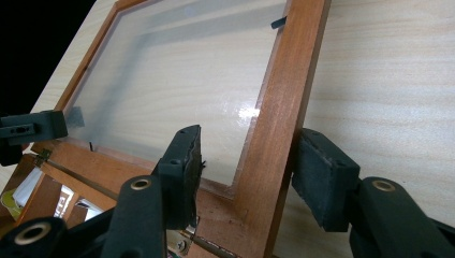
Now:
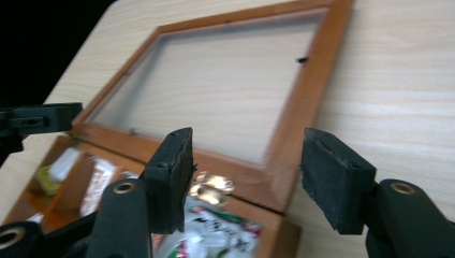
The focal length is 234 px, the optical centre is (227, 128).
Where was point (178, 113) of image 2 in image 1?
[155, 118]
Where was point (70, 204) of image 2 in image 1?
hidden
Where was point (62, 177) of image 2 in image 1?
[24, 204]
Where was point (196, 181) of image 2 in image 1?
hidden
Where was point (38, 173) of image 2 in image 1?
[2, 199]
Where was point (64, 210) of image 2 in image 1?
hidden
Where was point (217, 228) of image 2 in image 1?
out of view
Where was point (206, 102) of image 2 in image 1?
[184, 104]
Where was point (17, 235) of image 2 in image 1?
on the gripper
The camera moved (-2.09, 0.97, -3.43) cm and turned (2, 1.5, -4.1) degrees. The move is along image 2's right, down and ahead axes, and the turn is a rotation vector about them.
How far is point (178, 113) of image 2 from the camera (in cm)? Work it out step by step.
Same point in image 1: (155, 118)
Lens distortion: small
With the camera's turn undone = (155, 118) rotated by (-2, -1.5, 4.1) degrees = (149, 121)
Shift in x = 149 - 178 = -29 px
Pixels from centre = 149 - 227 = -78 px
Depth = (focal length · move right - pixels from centre · move ahead) / shift = (234 · (-2.09) - (-78) · (-3.43)) / (-29) = (-489.06 - 267.54) / (-29) = -756.6 / (-29) = 26.1 cm
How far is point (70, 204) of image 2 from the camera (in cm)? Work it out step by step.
Same point in image 1: hidden, so can't triangulate
Depth ≈ 20.7 cm
